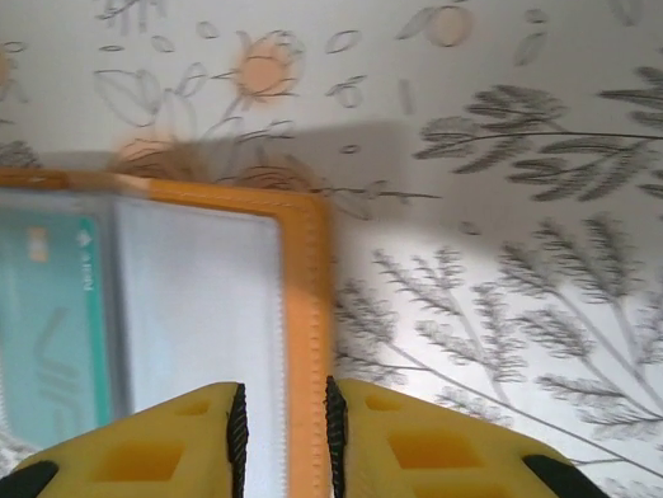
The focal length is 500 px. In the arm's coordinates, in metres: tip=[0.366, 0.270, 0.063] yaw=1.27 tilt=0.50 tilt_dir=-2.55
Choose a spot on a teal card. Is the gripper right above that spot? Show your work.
Teal card: at (48, 316)
Where the gripper would land: (352, 319)
Gap right in the picture ≈ -0.098 m
Gap up in the picture ≈ -0.006 m
Picture right, in the arm's axes = (cos(yaw), sin(yaw)) = (cos(1.27), sin(1.27)) = (0.296, 0.955)
Picture up, in the arm's axes = (-sin(yaw), cos(yaw)) = (-0.955, 0.296)
Move = gap right × picture right + gap up × picture up = -0.098 × (0.296, 0.955) + (-0.006) × (-0.955, 0.296) = (-0.023, -0.095) m
Target = tip + move = (0.366, 0.270) + (-0.023, -0.095) = (0.343, 0.175) m
Length of the move = √((-0.023)² + (-0.095)²) = 0.098 m
Lined up (within 0.02 m)? 0.098 ≥ 0.02, so no
